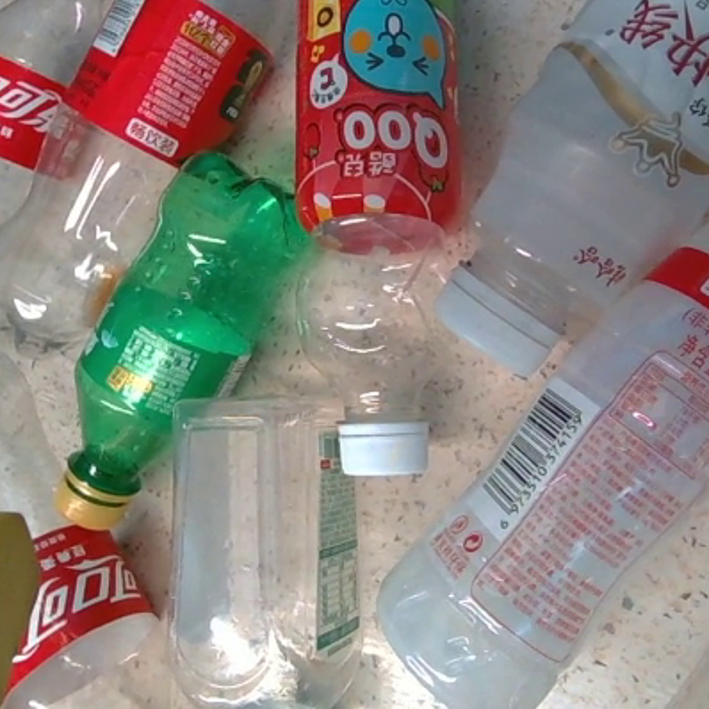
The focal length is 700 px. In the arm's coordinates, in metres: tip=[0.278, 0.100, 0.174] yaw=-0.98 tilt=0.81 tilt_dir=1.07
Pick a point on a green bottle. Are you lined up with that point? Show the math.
Green bottle: pixel (187, 312)
Going straight down, the gripper lands at: (548, 501)
Error right in the image ≈ -0.131 m
Error up in the image ≈ 0.066 m
Image right, in the arm's axes = (cos(yaw), sin(yaw)) = (cos(-0.98), sin(-0.98)) = (0.557, -0.830)
Image up, in the arm's axes = (-sin(yaw), cos(yaw)) = (0.830, 0.557)
Move = error right * image right + error up * image up = -0.131 * (0.557, -0.830) + 0.066 * (0.830, 0.557) = (-0.018, 0.145) m
New position = tip + move = (0.278, 0.100) + (-0.018, 0.145) = (0.260, 0.245) m
Distance to move = sqrt((-0.018)^2 + 0.145^2) = 0.146 m
Lined up (within 0.02 m)? 0.146 >= 0.02, so no
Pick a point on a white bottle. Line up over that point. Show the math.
White bottle: pixel (488, 606)
Going straight down, the gripper lands at: (548, 501)
Error right in the image ≈ -0.017 m
Error up in the image ≈ -0.027 m
Image right, in the arm's axes = (cos(yaw), sin(yaw)) = (cos(-0.98), sin(-0.98)) = (0.557, -0.830)
Image up, in the arm's axes = (-sin(yaw), cos(yaw)) = (0.830, 0.557)
Move = error right * image right + error up * image up = -0.017 * (0.557, -0.830) + (-0.027) * (0.830, 0.557) = (-0.032, -0.001) m
New position = tip + move = (0.278, 0.100) + (-0.032, -0.001) = (0.246, 0.099) m
Distance to move = sqrt((-0.032)^2 + (-0.001)^2) = 0.032 m
Lined up before moving (within 0.02 m)? 0.032 >= 0.02, so no
